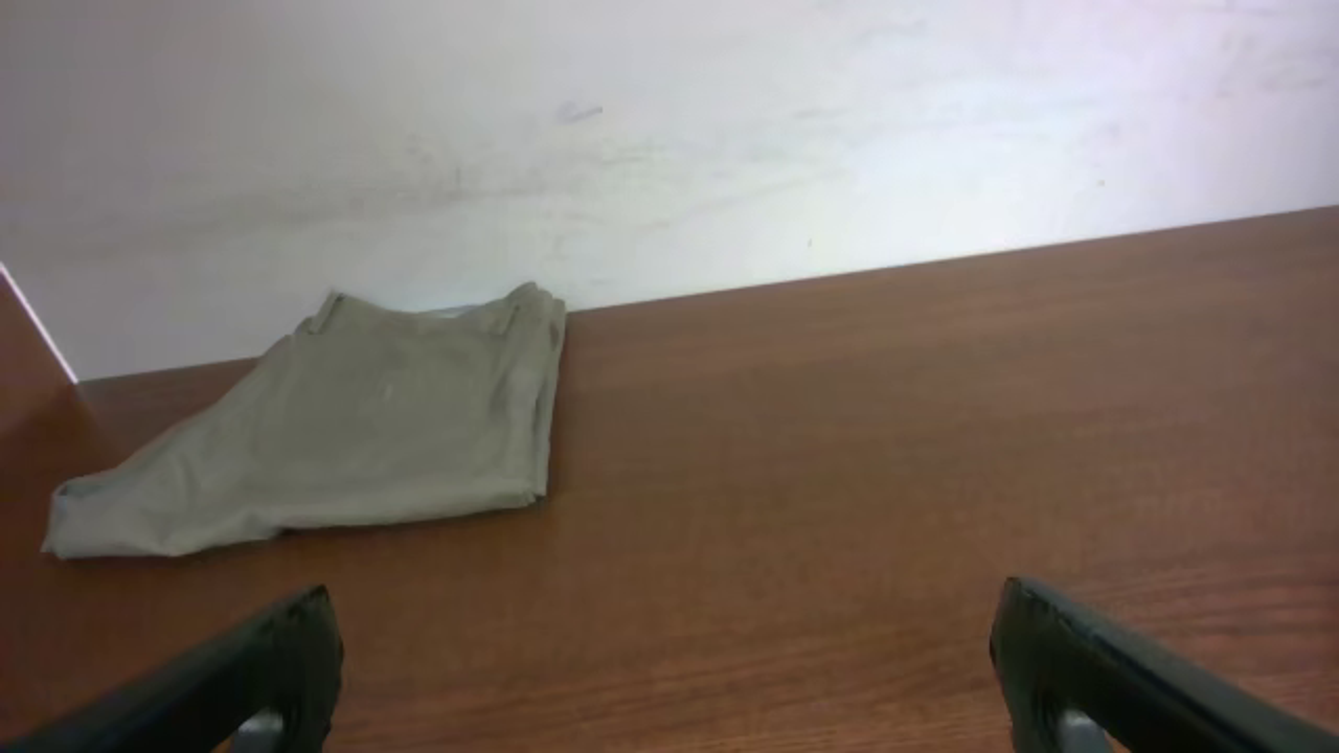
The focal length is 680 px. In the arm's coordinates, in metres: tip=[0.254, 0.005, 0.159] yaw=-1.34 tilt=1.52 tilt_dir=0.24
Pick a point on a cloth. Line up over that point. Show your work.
Cloth: pixel (379, 427)
Where the gripper would land: below the image
Gap right in the image ≈ -0.213 m
Gap up in the image ≈ 0.305 m
Image right, in the arm's axes = (cos(yaw), sin(yaw)) = (cos(-1.34), sin(-1.34)) = (0.229, -0.973)
Image up, in the arm's axes = (-sin(yaw), cos(yaw)) = (0.973, 0.229)
Move = gap right × image right + gap up × image up = -0.213 × (0.229, -0.973) + 0.305 × (0.973, 0.229) = (0.248, 0.277) m
Goal = tip + move = (0.254, 0.005) + (0.248, 0.277) = (0.502, 0.282) m
Distance to move = √(0.248² + 0.277²) = 0.372 m
Already lined up (within 0.02 m)? 0.372 ≥ 0.02, so no
